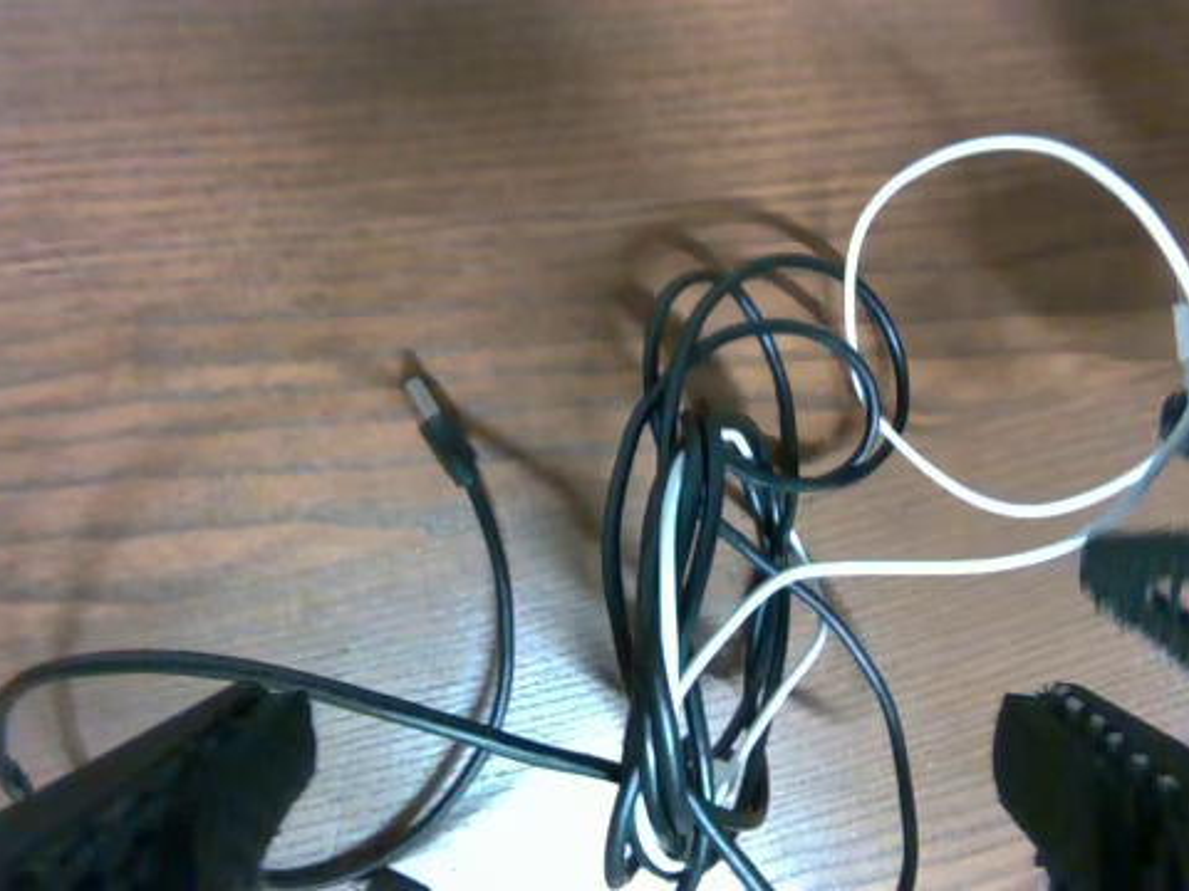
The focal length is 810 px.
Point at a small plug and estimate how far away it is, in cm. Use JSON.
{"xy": [442, 429], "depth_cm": 25.0}
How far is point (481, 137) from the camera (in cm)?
25.1
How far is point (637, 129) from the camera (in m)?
0.263
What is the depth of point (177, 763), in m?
0.077
